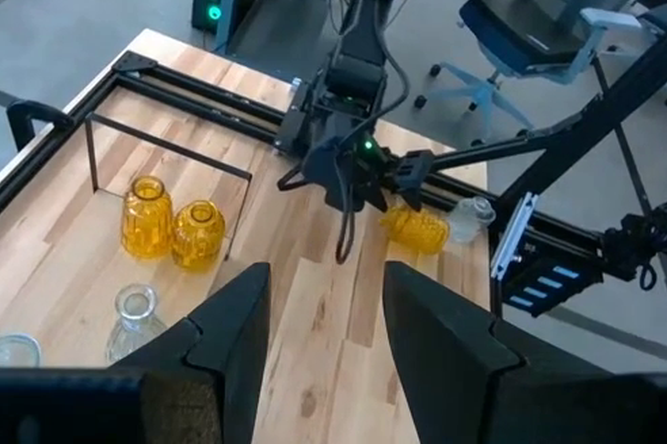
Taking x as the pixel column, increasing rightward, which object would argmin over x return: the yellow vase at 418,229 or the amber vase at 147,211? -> The amber vase
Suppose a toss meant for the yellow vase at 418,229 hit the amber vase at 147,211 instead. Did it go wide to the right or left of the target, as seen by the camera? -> Left
